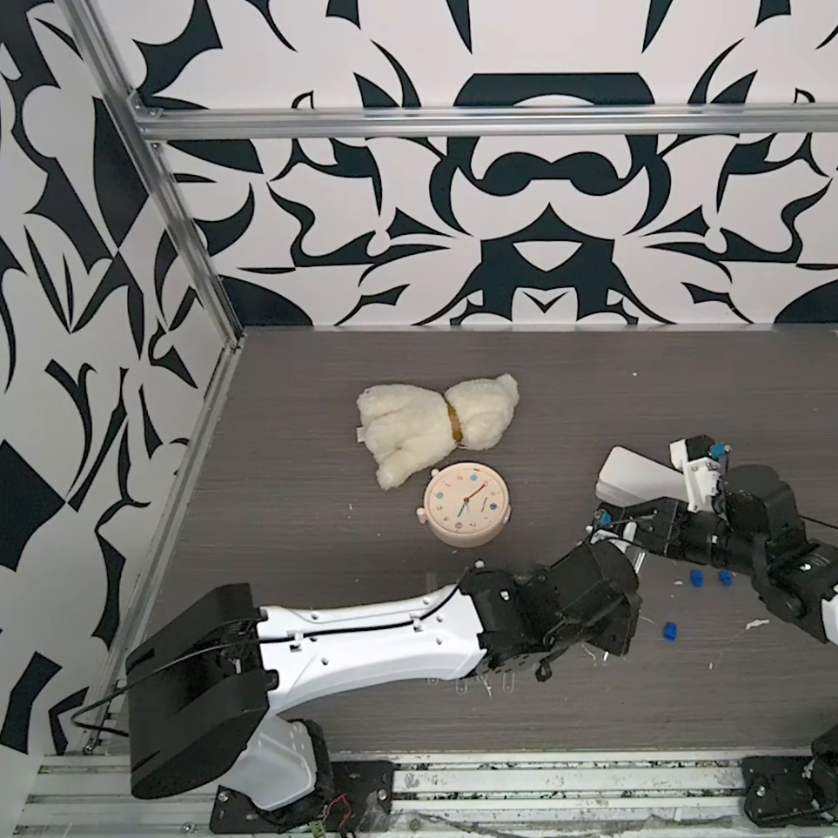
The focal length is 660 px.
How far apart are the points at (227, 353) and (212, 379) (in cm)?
6.7
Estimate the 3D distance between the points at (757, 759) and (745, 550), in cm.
28.5
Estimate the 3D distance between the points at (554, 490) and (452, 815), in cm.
44.0
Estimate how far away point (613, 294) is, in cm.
122.3
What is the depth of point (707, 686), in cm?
84.0
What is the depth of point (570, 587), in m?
0.584
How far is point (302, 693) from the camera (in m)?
0.447
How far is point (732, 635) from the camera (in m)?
0.875
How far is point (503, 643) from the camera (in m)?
0.543
